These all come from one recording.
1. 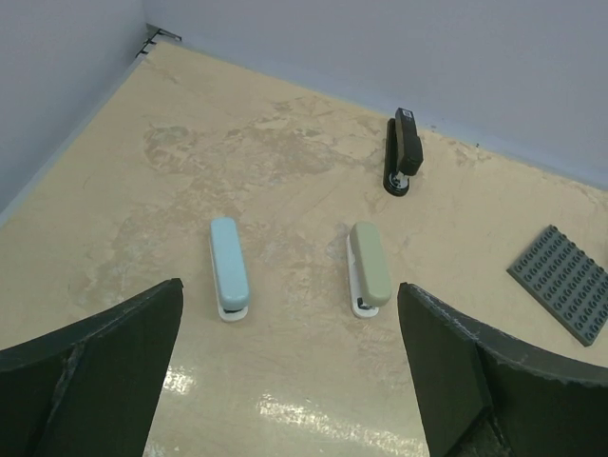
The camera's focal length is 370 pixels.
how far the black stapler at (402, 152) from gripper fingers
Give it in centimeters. 38.0 cm
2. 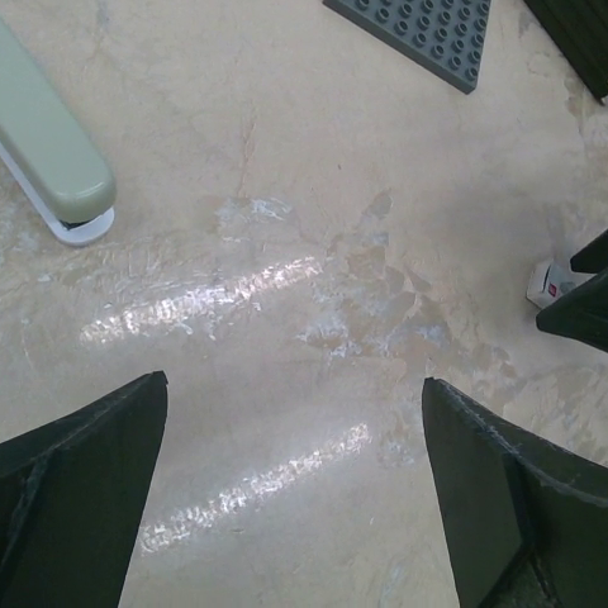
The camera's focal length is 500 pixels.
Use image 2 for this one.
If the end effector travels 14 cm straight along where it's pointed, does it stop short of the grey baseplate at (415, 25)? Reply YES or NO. YES
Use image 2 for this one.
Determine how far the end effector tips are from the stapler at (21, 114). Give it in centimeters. 15.5 cm
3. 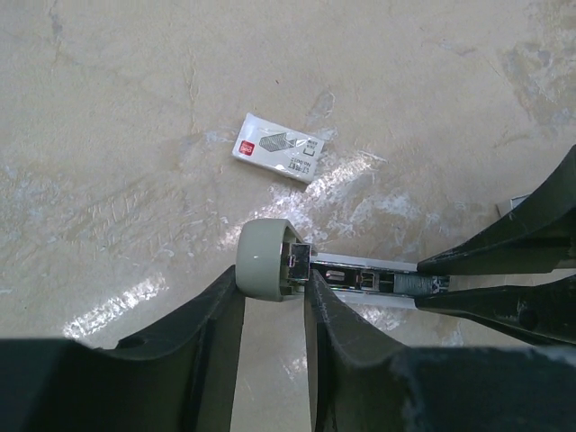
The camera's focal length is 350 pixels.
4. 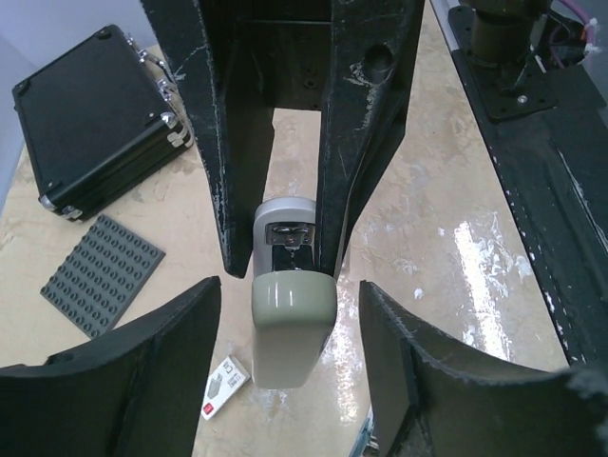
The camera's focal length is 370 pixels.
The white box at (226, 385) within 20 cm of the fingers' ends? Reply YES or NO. NO
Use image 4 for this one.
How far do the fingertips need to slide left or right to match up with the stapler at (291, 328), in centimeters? right: 0.2 cm
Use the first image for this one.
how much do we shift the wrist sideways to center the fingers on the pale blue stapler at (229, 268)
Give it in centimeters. left: 6.8 cm
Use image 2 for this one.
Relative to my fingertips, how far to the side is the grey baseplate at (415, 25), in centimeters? right: 7.7 cm
